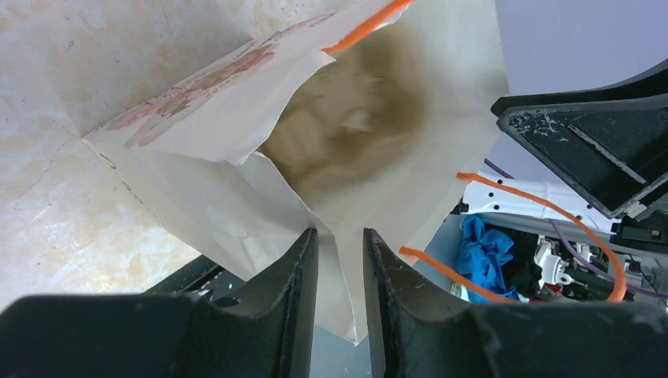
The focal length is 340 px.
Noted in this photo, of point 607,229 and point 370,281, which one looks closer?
point 370,281

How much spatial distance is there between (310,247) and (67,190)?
0.928 ft

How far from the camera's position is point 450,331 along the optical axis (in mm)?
41

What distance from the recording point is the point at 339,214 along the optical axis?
9.67 inches

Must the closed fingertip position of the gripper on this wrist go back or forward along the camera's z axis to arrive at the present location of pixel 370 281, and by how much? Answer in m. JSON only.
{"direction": "back", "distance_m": 0.037}

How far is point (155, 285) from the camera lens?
35.7 cm

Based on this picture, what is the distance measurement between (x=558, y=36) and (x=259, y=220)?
2.231ft

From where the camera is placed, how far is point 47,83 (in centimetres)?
27.1

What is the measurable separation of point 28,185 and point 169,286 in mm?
159

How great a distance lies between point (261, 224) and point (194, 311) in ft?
0.407

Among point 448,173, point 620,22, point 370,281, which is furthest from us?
point 620,22

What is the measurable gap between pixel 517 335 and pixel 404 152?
0.250 meters

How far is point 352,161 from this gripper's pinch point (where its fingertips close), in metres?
0.153

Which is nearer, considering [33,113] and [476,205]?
[33,113]

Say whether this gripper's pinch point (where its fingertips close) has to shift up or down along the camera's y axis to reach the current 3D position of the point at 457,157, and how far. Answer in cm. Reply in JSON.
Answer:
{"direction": "up", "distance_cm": 4.3}

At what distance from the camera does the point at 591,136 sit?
19.1 centimetres

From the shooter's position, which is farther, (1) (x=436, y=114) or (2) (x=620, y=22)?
(2) (x=620, y=22)

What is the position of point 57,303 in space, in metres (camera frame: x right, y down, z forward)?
(-0.028, 0.011, 0.034)

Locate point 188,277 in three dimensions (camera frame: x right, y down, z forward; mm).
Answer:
(-170, 100, 382)

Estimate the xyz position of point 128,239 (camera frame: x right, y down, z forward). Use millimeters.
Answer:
(-207, 49, 331)

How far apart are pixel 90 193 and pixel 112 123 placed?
0.068 m

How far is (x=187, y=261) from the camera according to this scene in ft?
1.232

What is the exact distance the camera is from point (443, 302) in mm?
72

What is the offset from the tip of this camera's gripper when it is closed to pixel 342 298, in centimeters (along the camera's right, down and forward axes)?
(0.1, 3.2, 1.1)

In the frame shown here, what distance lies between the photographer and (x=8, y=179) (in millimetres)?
264

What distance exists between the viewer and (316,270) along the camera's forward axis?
0.134 m

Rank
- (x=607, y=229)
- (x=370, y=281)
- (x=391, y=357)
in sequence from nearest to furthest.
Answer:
(x=391, y=357) → (x=370, y=281) → (x=607, y=229)
